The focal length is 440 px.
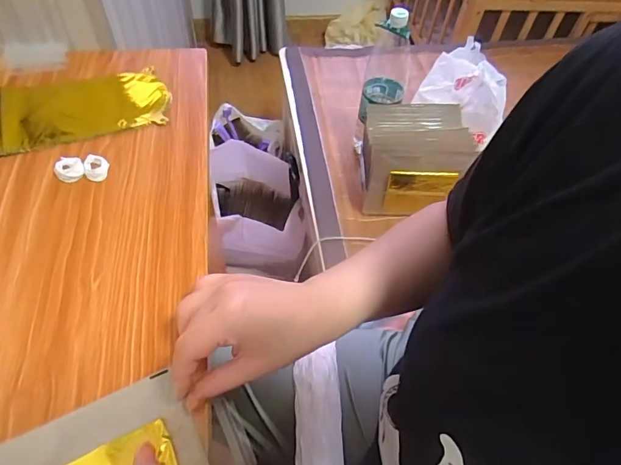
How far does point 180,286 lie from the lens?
40.1 centimetres

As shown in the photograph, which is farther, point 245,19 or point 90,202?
point 245,19

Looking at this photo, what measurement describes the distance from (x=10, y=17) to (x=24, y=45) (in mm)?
34

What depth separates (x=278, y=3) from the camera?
2023 millimetres

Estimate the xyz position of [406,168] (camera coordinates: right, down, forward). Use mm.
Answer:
(178, -119, 813)

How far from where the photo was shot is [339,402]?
1.743 ft

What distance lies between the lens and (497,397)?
333 mm

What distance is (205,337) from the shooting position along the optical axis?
0.306m

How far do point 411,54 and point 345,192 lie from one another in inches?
20.44

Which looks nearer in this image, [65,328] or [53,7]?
[65,328]

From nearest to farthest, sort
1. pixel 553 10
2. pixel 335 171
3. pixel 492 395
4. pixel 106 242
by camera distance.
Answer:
1. pixel 492 395
2. pixel 106 242
3. pixel 335 171
4. pixel 553 10

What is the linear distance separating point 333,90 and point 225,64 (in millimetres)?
927

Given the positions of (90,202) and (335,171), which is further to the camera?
(335,171)

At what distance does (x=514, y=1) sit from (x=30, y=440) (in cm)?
146.1

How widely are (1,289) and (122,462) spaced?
197 mm

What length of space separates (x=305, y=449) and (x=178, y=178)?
1.150 ft

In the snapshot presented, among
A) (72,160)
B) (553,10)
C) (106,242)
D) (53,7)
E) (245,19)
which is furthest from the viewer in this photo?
(245,19)

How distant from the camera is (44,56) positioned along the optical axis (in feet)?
1.960

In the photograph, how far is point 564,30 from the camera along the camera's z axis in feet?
4.399

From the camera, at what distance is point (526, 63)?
1237 mm

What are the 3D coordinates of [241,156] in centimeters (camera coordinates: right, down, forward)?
(-18.6, -20.7, 119.2)

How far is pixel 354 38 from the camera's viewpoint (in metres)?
1.918

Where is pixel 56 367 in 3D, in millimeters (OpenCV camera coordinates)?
(-204, 109, 355)
